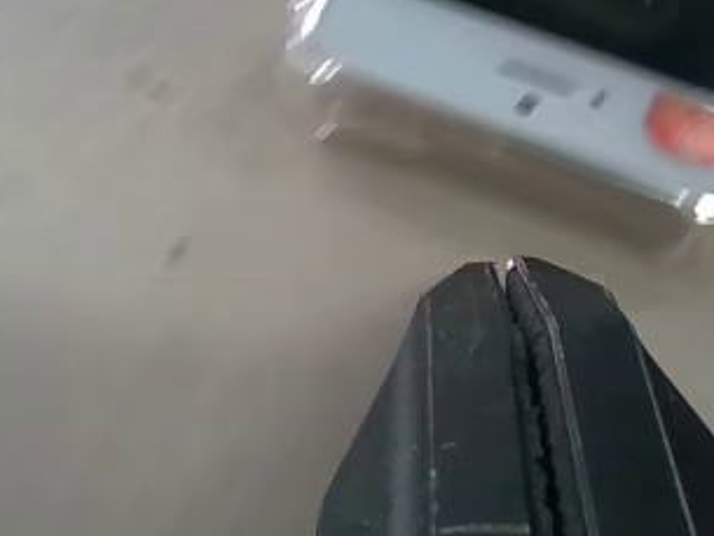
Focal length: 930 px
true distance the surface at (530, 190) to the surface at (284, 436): 4.4 centimeters.
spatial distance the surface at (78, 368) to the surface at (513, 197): 5.5 centimeters.
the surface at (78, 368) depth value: 9.9 centimeters.
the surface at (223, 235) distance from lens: 10.9 centimeters.
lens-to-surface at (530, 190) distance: 11.4 centimeters.
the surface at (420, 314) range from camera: 9.1 centimeters.
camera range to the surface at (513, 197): 11.6 centimeters.
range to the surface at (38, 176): 11.2 centimeters.
